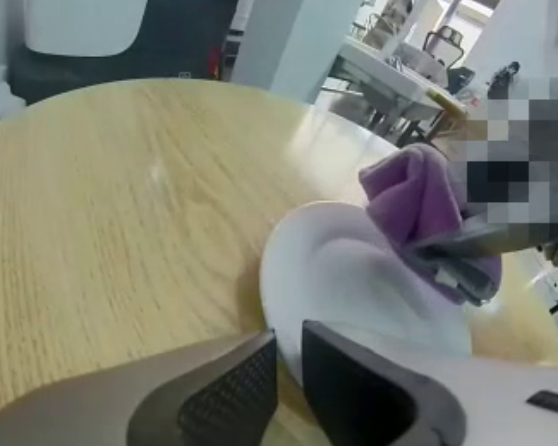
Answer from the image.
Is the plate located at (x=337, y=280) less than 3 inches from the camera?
No.
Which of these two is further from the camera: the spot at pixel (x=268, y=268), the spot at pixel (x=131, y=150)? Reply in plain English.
That's the spot at pixel (x=131, y=150).
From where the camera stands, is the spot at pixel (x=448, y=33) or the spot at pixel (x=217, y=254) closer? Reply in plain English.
Pretty sure it's the spot at pixel (x=217, y=254).
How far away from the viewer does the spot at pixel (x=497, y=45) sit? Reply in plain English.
I'd say 123.1 inches.
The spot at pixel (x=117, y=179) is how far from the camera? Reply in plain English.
5.9 inches from the camera.
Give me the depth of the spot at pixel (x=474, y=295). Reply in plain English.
The camera is 6.2 inches from the spot at pixel (x=474, y=295).
